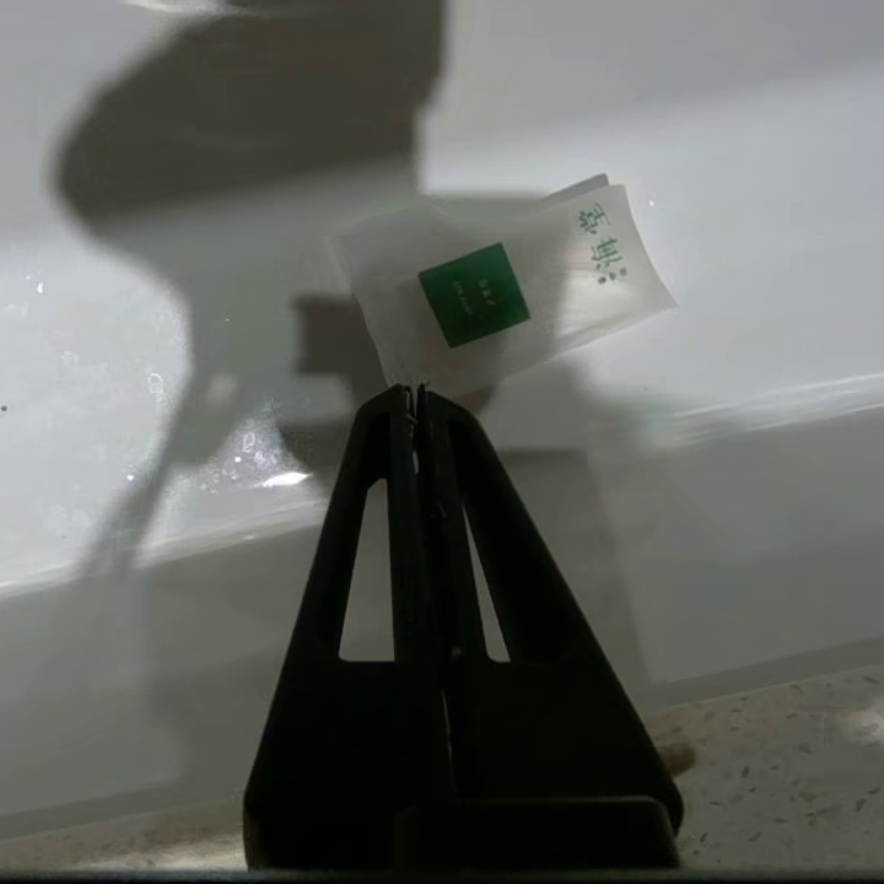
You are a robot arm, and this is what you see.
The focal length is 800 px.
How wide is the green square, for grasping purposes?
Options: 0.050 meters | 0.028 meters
0.028 meters
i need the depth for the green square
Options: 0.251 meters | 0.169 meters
0.251 meters
